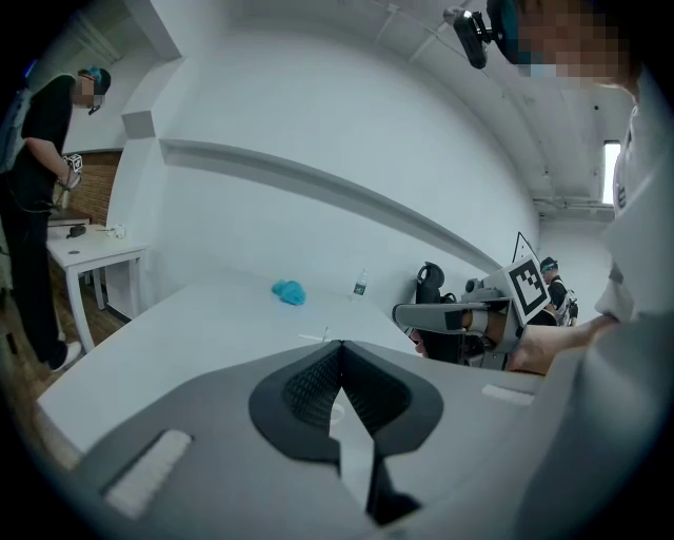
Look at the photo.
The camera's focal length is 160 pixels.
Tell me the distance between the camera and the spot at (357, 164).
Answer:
The z-distance from the camera to the spot at (357, 164) is 92.4 cm.
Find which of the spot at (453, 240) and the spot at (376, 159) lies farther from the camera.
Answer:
Measured from the camera, the farther of the spot at (453, 240) and the spot at (376, 159) is the spot at (453, 240).
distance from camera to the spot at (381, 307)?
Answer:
The spot at (381, 307) lies at roughly 135.0 cm from the camera.
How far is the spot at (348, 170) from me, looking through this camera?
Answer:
The spot at (348, 170) appears at a camera distance of 91.9 cm.
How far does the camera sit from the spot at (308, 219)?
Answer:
In camera coordinates, the spot at (308, 219) has a depth of 105.9 cm.
